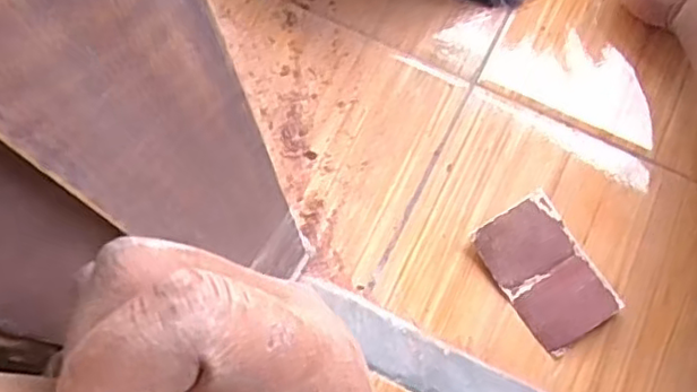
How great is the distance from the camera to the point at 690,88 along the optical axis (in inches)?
19.64

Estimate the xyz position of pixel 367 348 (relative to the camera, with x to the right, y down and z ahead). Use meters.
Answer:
(0.012, 0.100, 0.469)

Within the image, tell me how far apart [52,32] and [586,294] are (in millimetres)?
416

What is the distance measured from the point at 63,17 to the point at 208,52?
6.7 cm

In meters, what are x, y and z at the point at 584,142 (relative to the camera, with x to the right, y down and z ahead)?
(0.174, -0.039, 0.521)

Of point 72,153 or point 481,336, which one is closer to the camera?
point 72,153

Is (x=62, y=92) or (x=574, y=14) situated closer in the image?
(x=62, y=92)

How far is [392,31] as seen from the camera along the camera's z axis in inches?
21.79

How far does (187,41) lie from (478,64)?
1.253 ft

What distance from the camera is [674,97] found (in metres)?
0.51

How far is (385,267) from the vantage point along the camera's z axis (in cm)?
49.8

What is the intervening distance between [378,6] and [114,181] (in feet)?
1.33

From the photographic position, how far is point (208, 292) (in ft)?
0.46

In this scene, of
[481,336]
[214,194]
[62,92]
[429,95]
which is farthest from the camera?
[429,95]

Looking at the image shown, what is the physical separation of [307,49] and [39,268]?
384mm

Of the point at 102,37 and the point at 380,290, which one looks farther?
the point at 380,290

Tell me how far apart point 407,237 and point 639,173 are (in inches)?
6.86

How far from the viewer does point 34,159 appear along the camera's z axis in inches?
6.08

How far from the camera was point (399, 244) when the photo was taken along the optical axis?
1.649 feet

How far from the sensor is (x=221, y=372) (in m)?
0.14

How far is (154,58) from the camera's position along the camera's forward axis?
17.9 centimetres

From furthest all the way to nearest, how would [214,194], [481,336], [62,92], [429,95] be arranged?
[429,95] > [481,336] > [214,194] > [62,92]

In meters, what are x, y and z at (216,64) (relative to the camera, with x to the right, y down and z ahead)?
(-0.039, -0.039, 0.214)
